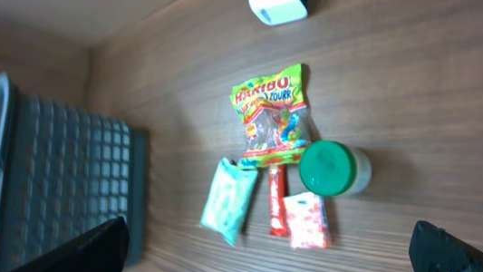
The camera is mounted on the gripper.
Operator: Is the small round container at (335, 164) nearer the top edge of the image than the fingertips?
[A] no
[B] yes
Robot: B
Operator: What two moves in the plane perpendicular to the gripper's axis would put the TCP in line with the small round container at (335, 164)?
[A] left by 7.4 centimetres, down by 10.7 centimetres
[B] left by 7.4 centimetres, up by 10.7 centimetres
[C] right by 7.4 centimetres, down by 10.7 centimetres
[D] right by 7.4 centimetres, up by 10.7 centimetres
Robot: C
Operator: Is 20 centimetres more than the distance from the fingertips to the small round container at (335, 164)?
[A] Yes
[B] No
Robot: B
